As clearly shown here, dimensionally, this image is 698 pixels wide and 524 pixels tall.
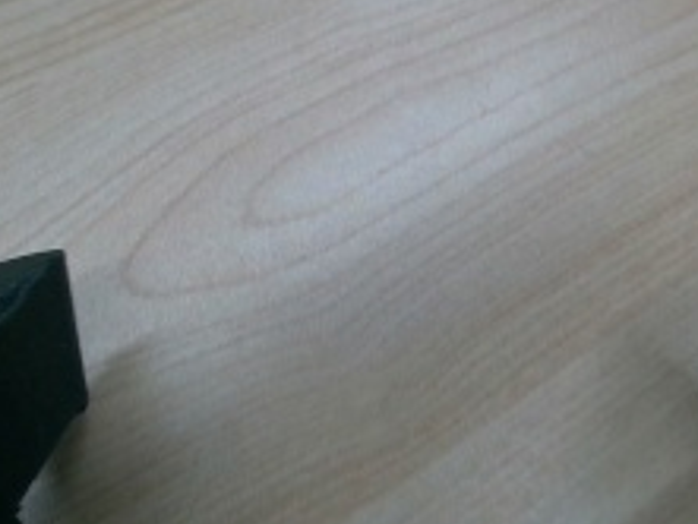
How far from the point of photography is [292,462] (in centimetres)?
9.3

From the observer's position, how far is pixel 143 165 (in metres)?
0.115

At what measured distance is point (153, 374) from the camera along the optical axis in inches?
3.89

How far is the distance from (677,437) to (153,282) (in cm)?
8.0

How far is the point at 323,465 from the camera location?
9.3 cm

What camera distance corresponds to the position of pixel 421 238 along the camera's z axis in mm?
109

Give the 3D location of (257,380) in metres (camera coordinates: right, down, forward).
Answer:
(-0.013, 0.017, 0.098)

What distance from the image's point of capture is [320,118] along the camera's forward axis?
0.393ft

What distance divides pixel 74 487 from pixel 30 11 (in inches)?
3.56

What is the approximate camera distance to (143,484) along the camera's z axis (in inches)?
3.60

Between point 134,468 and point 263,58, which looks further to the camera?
point 263,58

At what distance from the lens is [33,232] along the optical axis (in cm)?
10.9

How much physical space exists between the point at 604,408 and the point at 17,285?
7.8 cm

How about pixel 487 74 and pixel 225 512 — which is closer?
pixel 225 512

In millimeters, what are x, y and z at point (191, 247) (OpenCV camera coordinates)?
(-25, -2, 108)

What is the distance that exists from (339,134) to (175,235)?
0.107 ft

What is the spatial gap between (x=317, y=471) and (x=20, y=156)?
73mm

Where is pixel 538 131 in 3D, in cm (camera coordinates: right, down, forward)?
(3.3, -2.2, 11.9)

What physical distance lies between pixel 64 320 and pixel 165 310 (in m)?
0.022

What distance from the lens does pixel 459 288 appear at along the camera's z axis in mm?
105
